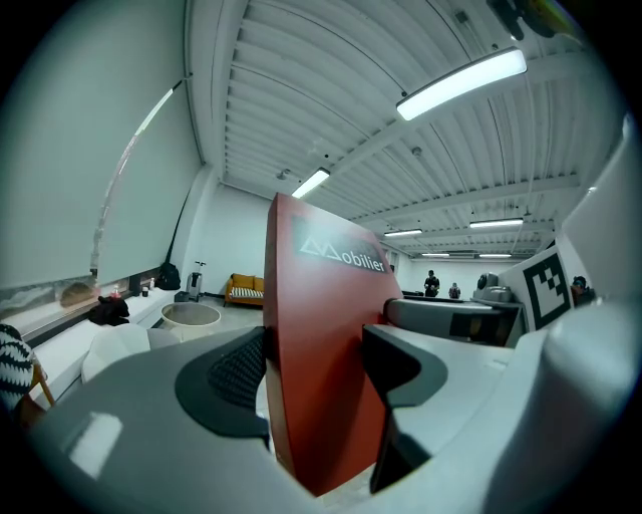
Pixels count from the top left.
Input: What's the camera's distance to the spot at pixel [339, 220] in centimetres? Roughly is fine.
Output: 15 centimeters
Input: Find the distance between the spot at pixel [236, 206] and the spot at pixel [452, 192]. Answer in centimetres. Roughly is fine.
Output: 466 centimeters
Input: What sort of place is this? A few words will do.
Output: A large white room with ceiling lights
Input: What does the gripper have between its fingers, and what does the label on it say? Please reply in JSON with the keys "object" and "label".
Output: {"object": "red book-like box", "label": "Mobilier"}
Input: Can you tell how far the spot at pixel [452, 192] is from the camera in centimetres? Roughly is fine.
Output: 212 centimeters
Input: Give an estimate of the distance between the book @ [321, 350] and the spot at pixel [304, 384]. Answer in centimetres. Roughly is fine.
Output: 2 centimeters
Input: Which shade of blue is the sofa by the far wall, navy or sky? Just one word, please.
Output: Orange
